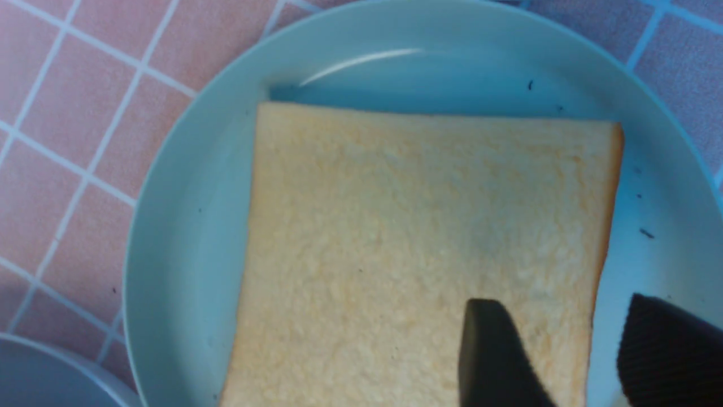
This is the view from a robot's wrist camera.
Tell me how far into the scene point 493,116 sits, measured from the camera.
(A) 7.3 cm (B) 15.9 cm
(B)
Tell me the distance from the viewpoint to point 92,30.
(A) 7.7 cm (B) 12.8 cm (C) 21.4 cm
(C)
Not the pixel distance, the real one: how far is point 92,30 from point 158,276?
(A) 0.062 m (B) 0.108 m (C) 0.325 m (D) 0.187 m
(B)
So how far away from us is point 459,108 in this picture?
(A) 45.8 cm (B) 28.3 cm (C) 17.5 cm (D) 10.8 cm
(C)
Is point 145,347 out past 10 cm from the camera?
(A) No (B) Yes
(B)
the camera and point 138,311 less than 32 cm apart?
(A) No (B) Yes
(B)
